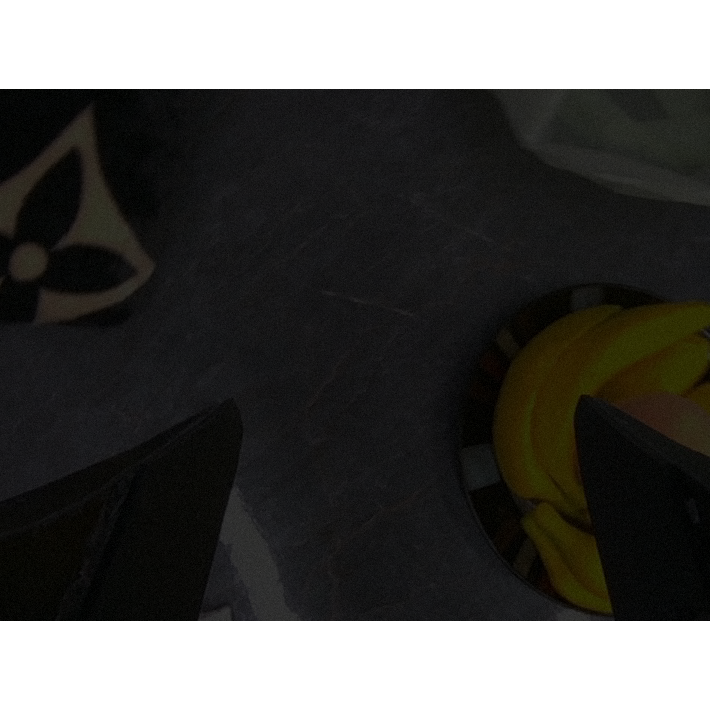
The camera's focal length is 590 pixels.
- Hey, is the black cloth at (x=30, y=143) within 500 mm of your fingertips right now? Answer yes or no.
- yes
